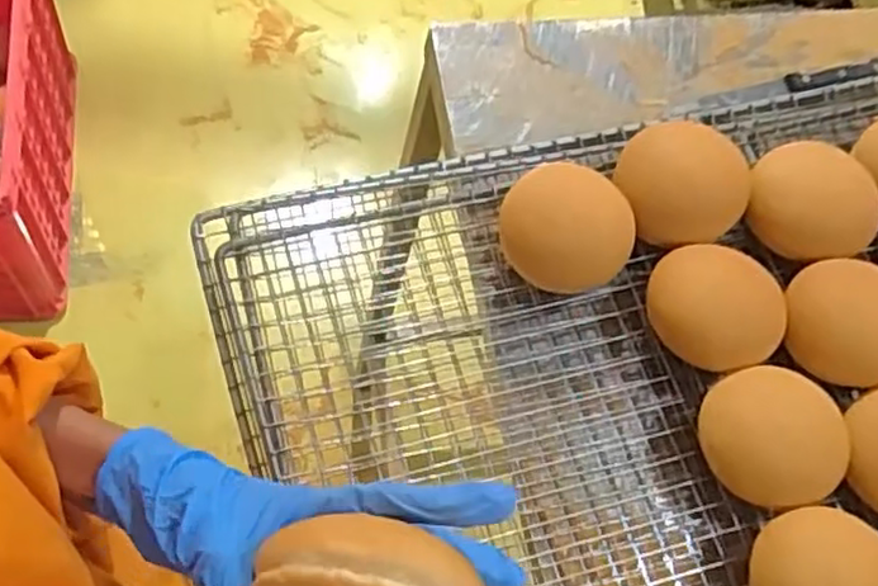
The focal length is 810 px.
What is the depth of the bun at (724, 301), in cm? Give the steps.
Edge pixels: (645, 306), (786, 306)
Physical size ≈ 10.4 cm
Apparent size = 786 − 645 = 141 px
Distance = focal length × physical size ÷ apparent size = 810 × 10.4 ÷ 141 = 59.7 cm
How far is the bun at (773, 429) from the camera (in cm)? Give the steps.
Edge pixels: (697, 438), (849, 438)
Physical size ≈ 10.6 cm
Apparent size = 849 − 697 = 152 px
Distance = focal length × physical size ÷ apparent size = 810 × 10.6 ÷ 152 = 56.5 cm
